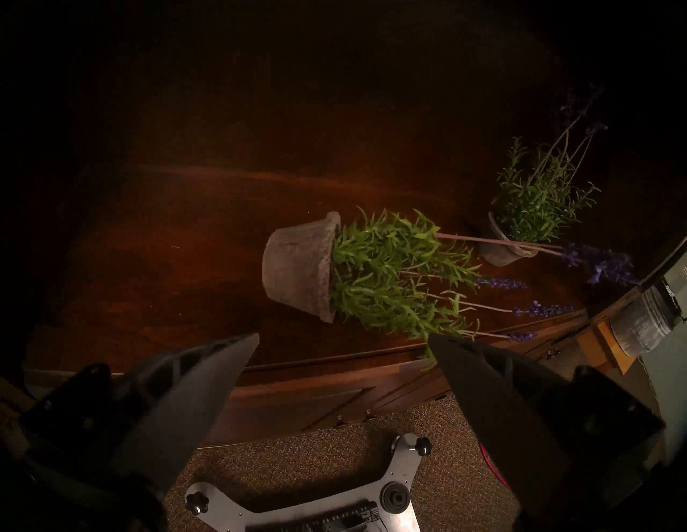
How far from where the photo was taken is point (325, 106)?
32.2cm

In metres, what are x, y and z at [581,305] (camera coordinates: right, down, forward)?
(0.466, 0.074, 0.439)

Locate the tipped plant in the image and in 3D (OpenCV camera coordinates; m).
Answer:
(370,270), at (0.024, 0.003, 0.214)

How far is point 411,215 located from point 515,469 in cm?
40.5

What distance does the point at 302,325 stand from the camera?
25.0 cm

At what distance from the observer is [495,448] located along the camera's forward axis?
0.06m

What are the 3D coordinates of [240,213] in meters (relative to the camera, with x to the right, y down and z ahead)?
(-0.125, -0.066, 0.313)

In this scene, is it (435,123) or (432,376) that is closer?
(432,376)

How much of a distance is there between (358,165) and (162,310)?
0.33 metres

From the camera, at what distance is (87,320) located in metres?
0.18

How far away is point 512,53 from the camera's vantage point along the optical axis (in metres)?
0.30

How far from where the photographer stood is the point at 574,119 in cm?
22.9

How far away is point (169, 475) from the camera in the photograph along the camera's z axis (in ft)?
0.18

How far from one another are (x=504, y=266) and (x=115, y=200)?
1.848ft

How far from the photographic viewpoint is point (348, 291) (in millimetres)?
209

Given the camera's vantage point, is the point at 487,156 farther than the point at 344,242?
Yes

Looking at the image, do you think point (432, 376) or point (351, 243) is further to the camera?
point (432, 376)

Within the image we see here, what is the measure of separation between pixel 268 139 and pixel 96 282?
26.3 cm
